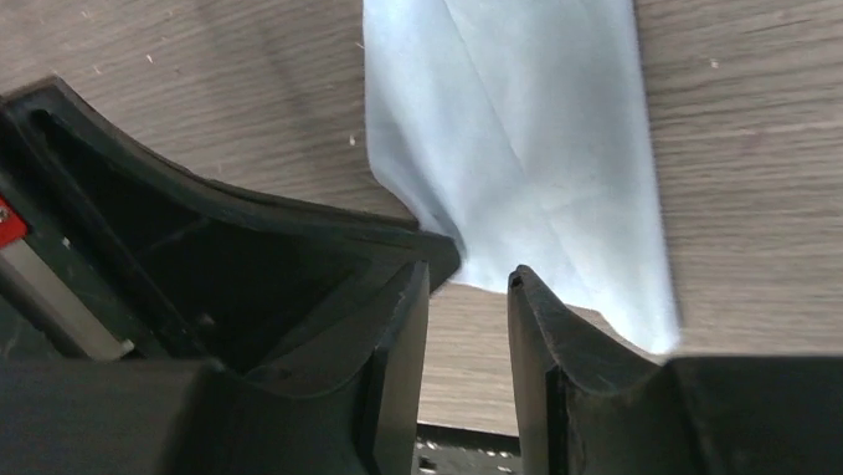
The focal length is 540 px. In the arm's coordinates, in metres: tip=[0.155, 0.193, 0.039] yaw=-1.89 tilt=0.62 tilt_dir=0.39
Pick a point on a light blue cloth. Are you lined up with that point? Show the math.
Light blue cloth: at (509, 129)
Spot straight below the gripper: (507, 230)
Error right in the image ≈ -0.001 m
Error up in the image ≈ 0.034 m
Image right, in the arm's axes = (cos(yaw), sin(yaw)) = (cos(-1.89), sin(-1.89)) = (-0.314, -0.949)
Image up, in the arm's axes = (-sin(yaw), cos(yaw)) = (0.949, -0.314)
Move = error right · image right + error up · image up = -0.001 · (-0.314, -0.949) + 0.034 · (0.949, -0.314) = (0.033, -0.010) m
Goal = tip + move = (0.155, 0.193) + (0.033, -0.010) = (0.188, 0.183) m
Length of the move = √(0.033² + (-0.010)²) = 0.034 m
Lined up (within 0.02 m)? 0.034 ≥ 0.02, so no
